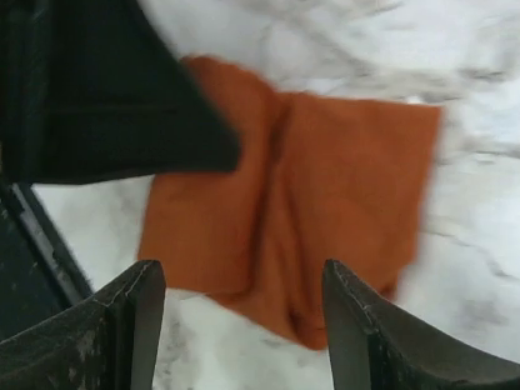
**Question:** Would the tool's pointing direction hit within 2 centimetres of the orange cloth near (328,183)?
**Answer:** no

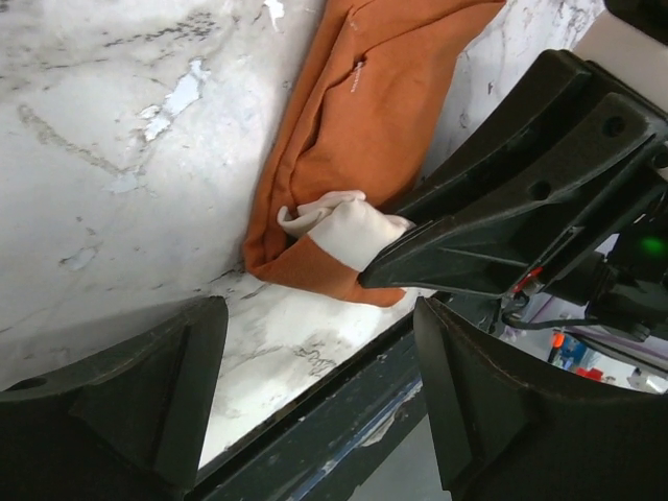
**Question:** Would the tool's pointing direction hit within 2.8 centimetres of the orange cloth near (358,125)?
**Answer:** no

